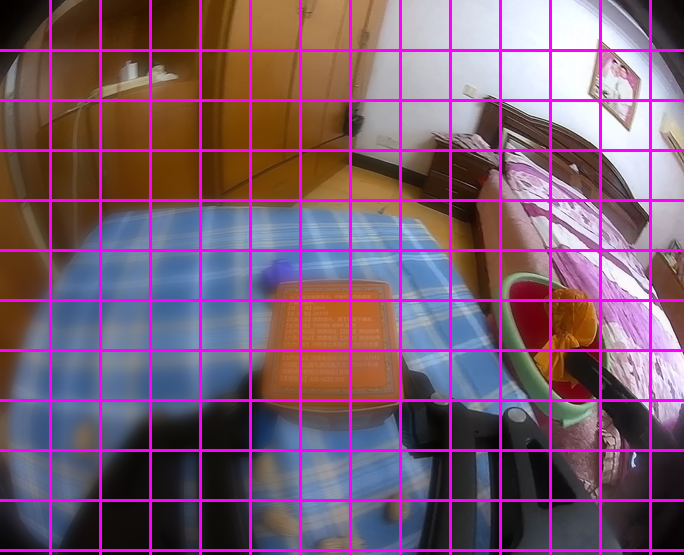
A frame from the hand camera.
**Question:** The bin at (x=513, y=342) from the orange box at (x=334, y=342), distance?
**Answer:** The distance is about 262 mm.

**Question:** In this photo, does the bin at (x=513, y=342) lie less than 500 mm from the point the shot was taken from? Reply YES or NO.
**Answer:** YES

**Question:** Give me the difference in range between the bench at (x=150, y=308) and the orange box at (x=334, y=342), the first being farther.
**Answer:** The bench at (x=150, y=308) is 140 mm farther back.

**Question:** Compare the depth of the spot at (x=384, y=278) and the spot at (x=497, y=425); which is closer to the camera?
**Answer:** The spot at (x=497, y=425) is nearer the lens.

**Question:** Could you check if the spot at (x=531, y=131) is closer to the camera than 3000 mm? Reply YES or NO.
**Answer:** YES

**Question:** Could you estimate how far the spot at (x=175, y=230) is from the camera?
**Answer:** Close to 316 mm.

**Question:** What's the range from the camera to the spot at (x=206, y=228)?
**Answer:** 331 mm, roughly.

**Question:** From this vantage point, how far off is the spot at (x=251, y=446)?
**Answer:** Looks like 61 mm.

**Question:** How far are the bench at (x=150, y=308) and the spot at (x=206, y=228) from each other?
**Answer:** It comes to 149 mm.

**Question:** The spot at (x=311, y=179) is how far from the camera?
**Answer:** Approximately 1499 mm.

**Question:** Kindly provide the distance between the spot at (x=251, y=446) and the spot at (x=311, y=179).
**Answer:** roughly 1594 mm

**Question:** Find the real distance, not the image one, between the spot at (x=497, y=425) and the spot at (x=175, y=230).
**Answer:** 397 mm or so.

